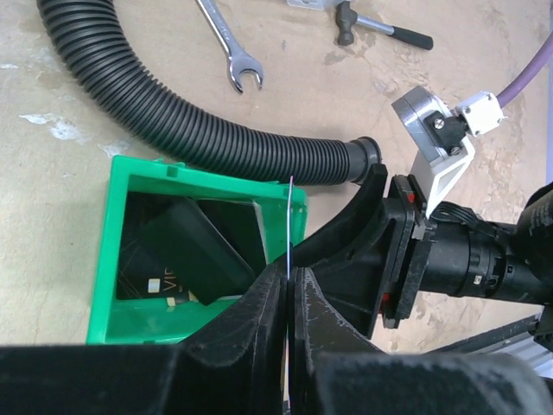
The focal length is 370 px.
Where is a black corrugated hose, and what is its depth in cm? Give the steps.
Pixel: (234, 150)
Opposite edges: (46, 27), (337, 183)
Size in pixels = √((337 - 46)² + (183 - 27)²) = 330 px
Physical size ≈ 25.6 cm
Distance from the camera = focal length · physical size / size in pixels = 370 · 25.6 / 330 = 28.7 cm
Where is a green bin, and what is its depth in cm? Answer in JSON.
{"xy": [130, 322], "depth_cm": 25.9}
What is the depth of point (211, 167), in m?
0.305
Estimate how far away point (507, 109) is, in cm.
65.0
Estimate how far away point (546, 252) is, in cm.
21.2
